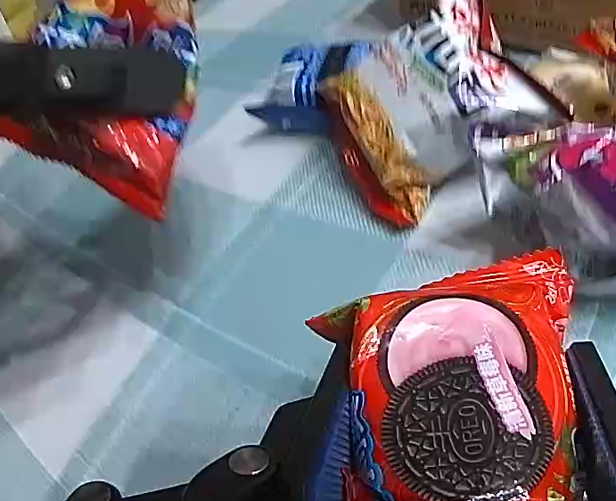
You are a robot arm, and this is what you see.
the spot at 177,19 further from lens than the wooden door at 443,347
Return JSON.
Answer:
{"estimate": null}
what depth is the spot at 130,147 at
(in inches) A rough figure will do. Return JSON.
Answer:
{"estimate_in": 6}
